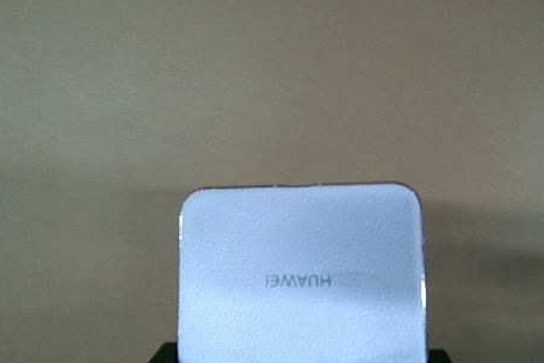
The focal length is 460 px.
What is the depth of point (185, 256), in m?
0.136
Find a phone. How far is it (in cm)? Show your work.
Position in the image: (304, 342)
Edge pixels: (178, 330), (425, 330)
Apparent size = 425 - 178 = 247 px
True size ~ 7.2 cm
Distance from the camera = focal length * true size / apparent size = 460 * 7.2 / 247 = 13.4 cm
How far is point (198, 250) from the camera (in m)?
0.136
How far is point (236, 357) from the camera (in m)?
0.132
